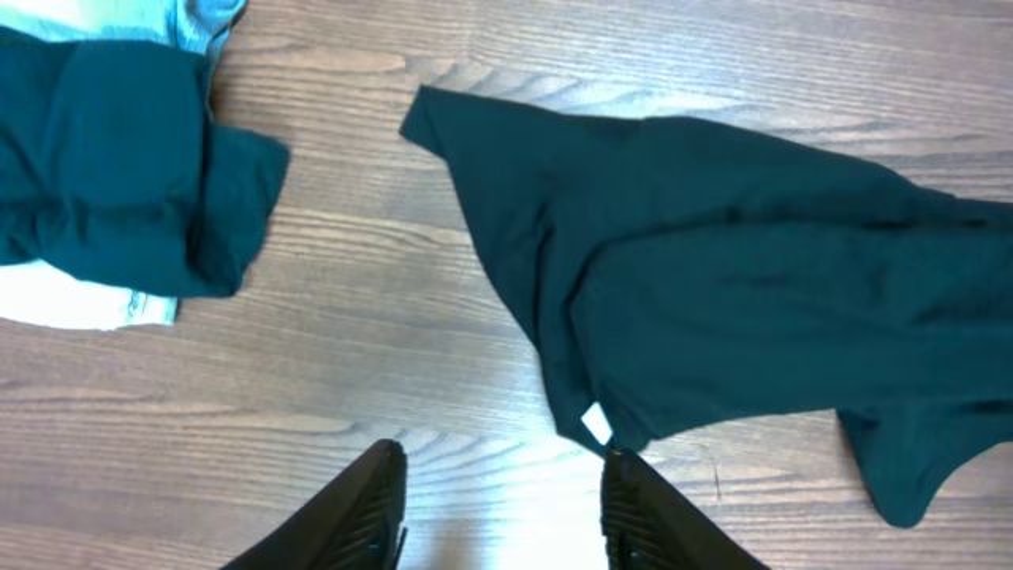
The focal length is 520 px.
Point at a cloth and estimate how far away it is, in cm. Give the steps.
Position in the image: (143, 187)
Edge pixels: (126, 287), (148, 43)
Size in the image = √((148 - 126)² + (287 - 43)²) = 245 px
Real size ≈ 15.7 cm
Depth = focal length · real size / size in the image = 520 · 15.7 / 245 = 33.3 cm
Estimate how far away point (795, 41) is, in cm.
38.3
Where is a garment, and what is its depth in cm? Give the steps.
Position in the image: (736, 277)
Edge pixels: (669, 434), (744, 131)
Size in the image = √((744 - 669)² + (434 - 131)²) = 312 px
Real size ≈ 23.9 cm
Depth = focal length · real size / size in the image = 520 · 23.9 / 312 = 39.8 cm
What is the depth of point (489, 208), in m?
0.39
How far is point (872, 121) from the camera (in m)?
0.39
